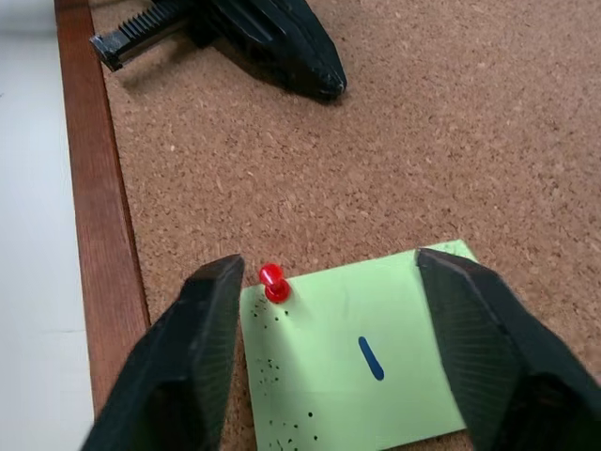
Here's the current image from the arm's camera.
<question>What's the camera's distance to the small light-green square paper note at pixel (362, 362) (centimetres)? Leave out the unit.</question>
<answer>10.3</answer>
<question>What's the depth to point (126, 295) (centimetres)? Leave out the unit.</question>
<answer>11.4</answer>
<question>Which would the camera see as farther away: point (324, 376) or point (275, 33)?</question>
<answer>point (275, 33)</answer>
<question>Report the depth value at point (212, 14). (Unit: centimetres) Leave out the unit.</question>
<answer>16.0</answer>
